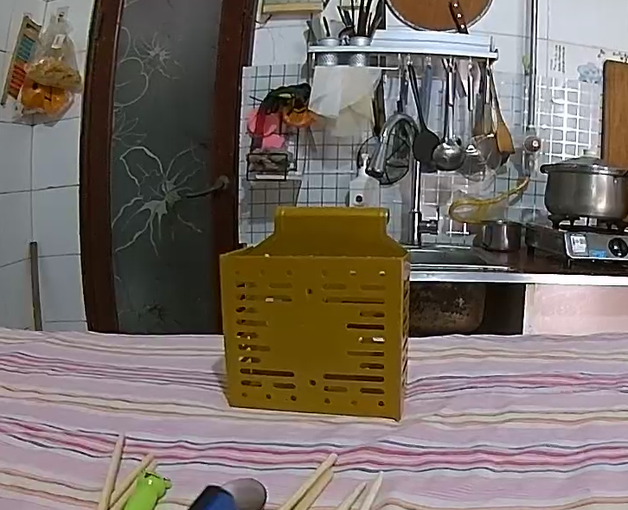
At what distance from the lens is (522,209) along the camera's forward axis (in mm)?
1643

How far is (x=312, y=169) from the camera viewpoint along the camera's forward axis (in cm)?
173.1

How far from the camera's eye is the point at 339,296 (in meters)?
0.41

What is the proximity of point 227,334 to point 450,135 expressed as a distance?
1313 millimetres

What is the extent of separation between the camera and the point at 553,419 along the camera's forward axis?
14.51 inches

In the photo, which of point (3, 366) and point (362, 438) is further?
point (3, 366)

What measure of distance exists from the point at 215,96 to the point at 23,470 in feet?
5.22

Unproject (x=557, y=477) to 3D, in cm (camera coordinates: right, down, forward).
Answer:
(14.9, 14.0, 28.8)

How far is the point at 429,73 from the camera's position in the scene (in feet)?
5.26

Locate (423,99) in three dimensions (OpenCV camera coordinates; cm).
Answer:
(32.0, -49.1, 160.2)

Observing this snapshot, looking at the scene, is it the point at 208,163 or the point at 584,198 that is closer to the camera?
the point at 584,198

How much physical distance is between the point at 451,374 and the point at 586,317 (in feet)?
2.82

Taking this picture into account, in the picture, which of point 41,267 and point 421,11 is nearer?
point 421,11

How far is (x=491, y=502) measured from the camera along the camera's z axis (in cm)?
27.2

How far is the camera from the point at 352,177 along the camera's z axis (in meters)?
1.71

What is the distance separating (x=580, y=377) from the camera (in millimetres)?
448

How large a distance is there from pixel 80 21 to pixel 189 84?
573mm

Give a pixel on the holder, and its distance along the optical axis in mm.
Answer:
(315,325), 422 mm
